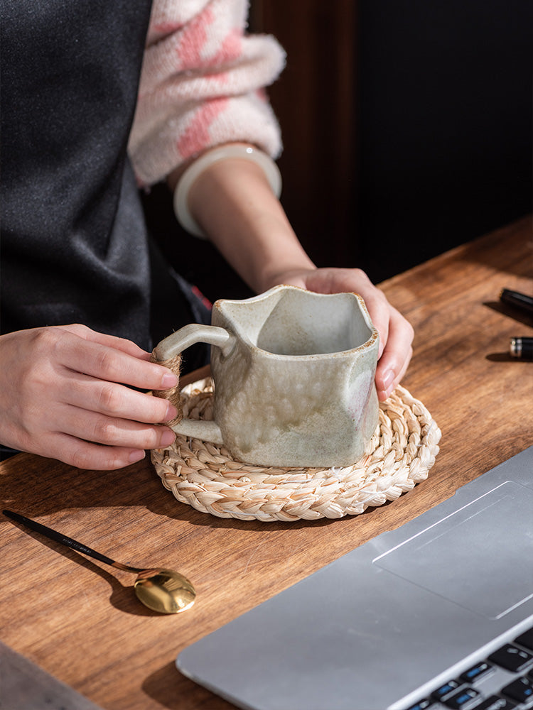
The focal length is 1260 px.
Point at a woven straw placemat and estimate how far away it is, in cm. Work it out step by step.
Position in the image: (298, 486)
Edges: (162, 478), (433, 459)
Span in the image = sqrt((433 - 162)^2 + (478 - 459)^2) = 272 px
Real span: about 17.1 cm
Depth = focal length * real span / span in the image = 1260 * 17.1 / 272 = 79.2 cm
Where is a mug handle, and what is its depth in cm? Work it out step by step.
Position in the image: (175, 350)
Edges: (192, 323), (198, 438)
Span in the image = sqrt((198 - 192)^2 + (438 - 323)^2) = 115 px
Real span: about 7.1 cm
Depth = focal length * real span / span in the image = 1260 * 7.1 / 115 = 77.8 cm
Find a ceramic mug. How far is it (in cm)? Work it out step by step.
Position in the image: (286, 377)
Edges: (156, 347), (376, 398)
Span in the image = sqrt((376 - 156)^2 + (398 - 347)^2) = 226 px
Real span: about 14.0 cm
Depth = focal length * real span / span in the image = 1260 * 14.0 / 226 = 78.1 cm
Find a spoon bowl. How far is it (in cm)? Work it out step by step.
Position in the image: (164, 591)
Edges: (134, 582), (194, 599)
Span in the image = sqrt((194 - 134)^2 + (599 - 582)^2) = 62 px
Real span: about 3.5 cm
Depth = focal length * real span / span in the image = 1260 * 3.5 / 62 = 71.1 cm
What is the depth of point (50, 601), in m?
0.73
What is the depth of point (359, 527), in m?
0.77
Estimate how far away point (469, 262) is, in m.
1.11
